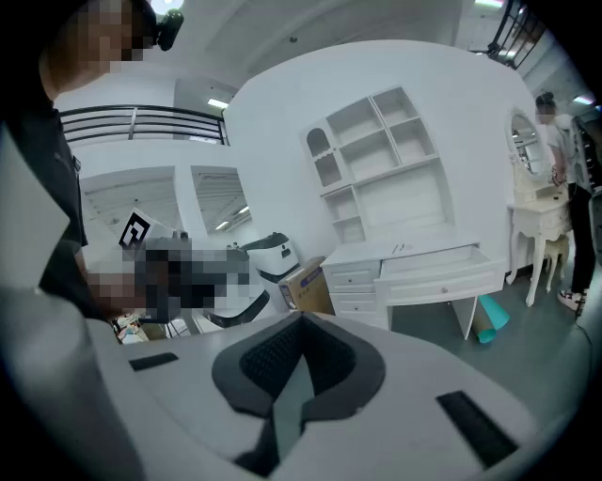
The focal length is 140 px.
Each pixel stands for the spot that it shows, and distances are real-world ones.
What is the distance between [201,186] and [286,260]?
8.329 feet

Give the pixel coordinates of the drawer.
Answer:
(442, 273)

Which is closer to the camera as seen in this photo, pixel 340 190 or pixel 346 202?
pixel 340 190

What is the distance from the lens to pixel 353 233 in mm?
1403

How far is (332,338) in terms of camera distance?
0.070m

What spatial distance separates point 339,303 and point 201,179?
2765 millimetres

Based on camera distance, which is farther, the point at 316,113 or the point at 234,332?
the point at 316,113

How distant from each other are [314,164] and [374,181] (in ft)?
1.883

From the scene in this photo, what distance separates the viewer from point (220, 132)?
210.4cm

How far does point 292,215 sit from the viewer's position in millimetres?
1770

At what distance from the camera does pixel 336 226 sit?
4.277ft

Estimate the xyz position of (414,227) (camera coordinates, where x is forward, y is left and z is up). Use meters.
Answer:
(1.071, -1.000, 0.121)

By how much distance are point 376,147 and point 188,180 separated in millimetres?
2224

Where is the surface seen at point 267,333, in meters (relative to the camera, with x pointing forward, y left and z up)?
(0.072, 0.020, -0.053)

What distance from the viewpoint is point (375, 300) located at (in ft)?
2.754

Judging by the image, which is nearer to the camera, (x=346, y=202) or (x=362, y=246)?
(x=362, y=246)

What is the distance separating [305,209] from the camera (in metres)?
1.648

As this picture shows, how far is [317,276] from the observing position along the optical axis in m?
1.389
